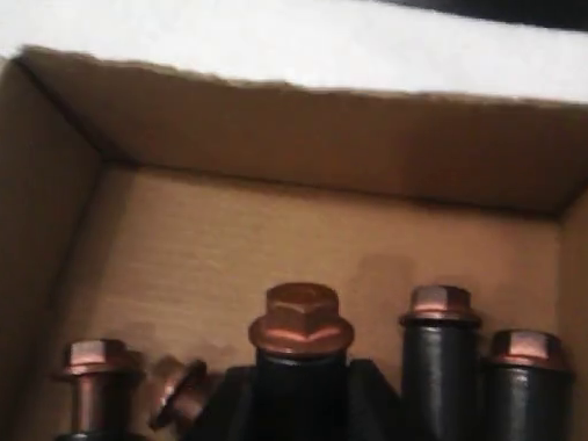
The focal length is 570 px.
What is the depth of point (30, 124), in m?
0.132
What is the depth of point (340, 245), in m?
0.149
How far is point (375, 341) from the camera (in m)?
0.141
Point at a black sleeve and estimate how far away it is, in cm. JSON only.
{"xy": [302, 428], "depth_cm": 10.0}
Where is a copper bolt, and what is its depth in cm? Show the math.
Position in the image: (302, 319)
Opposite edges: (254, 320), (347, 320)
Size in the image = 347 − 254 = 93 px
Actual size ≈ 1.7 cm
Depth = focal length × actual size ÷ size in the image = 570 × 1.7 ÷ 93 = 10.4 cm
